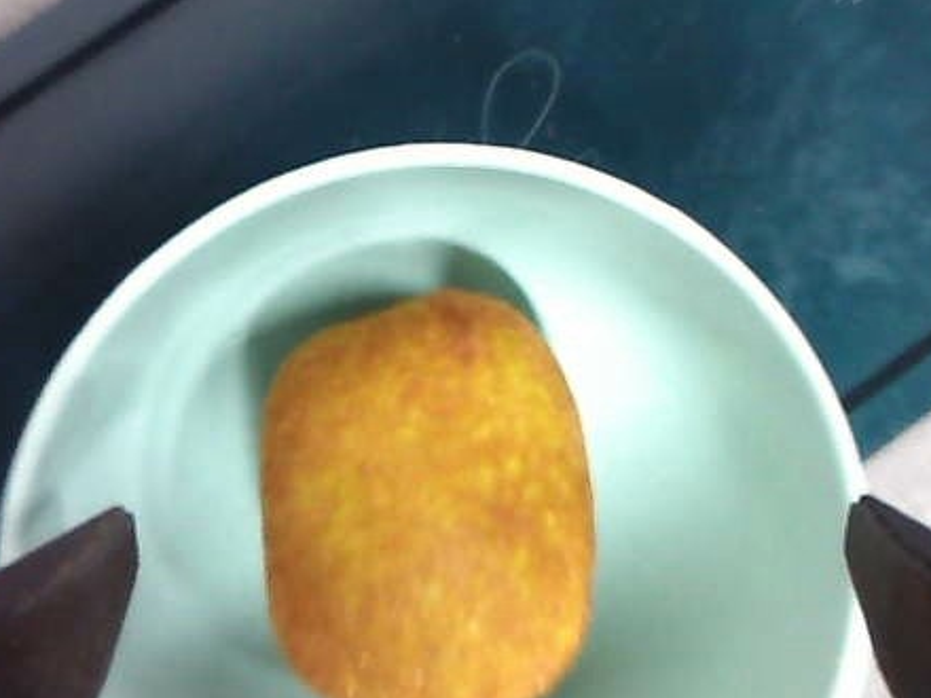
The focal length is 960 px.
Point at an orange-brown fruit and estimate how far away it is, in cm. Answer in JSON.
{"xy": [428, 510], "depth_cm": 14.3}
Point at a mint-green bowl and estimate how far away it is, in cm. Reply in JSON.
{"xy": [714, 426], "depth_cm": 16.9}
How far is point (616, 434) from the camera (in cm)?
19.1
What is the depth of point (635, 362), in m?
0.18
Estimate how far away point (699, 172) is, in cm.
19.6
